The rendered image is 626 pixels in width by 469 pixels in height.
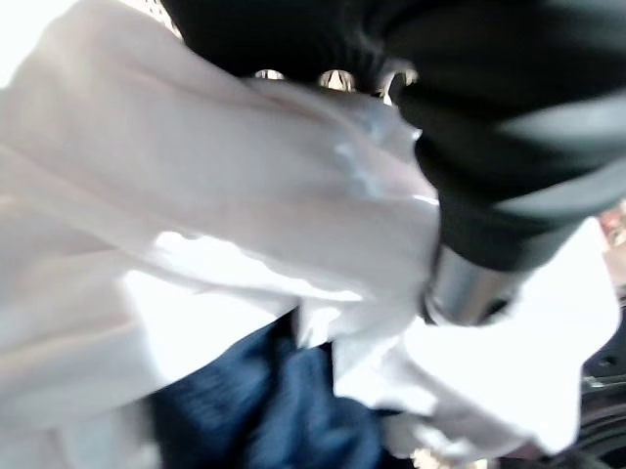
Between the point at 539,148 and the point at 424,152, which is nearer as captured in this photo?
the point at 539,148

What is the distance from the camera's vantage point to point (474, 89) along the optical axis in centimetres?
5.1

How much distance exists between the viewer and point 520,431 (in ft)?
0.370

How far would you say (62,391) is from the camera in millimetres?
117

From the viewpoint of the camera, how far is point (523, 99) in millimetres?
47

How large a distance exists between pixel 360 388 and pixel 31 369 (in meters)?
0.124

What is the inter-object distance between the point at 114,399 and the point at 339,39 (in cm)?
15.1

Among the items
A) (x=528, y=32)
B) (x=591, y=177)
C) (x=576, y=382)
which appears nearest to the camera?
(x=528, y=32)

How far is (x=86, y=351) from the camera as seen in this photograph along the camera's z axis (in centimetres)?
11.5

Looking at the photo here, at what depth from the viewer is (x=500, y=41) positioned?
1.85 inches

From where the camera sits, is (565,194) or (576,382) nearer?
(565,194)

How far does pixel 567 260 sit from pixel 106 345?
16.2 centimetres

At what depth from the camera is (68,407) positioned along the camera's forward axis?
118 mm

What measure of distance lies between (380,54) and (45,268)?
14.5cm

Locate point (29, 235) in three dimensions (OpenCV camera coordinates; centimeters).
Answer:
(-11.7, -0.7, 12.3)

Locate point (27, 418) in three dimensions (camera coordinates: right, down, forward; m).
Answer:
(-0.112, 0.064, 0.116)

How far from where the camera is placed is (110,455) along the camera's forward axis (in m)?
0.118

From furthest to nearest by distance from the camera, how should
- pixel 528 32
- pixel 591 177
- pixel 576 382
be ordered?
pixel 576 382, pixel 591 177, pixel 528 32

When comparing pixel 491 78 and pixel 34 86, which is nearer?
pixel 491 78

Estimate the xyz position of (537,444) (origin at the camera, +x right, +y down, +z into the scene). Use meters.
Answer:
(0.077, 0.068, 0.108)

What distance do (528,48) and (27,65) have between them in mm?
189

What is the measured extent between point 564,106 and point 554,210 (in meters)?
0.031

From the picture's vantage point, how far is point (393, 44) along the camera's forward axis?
74 mm
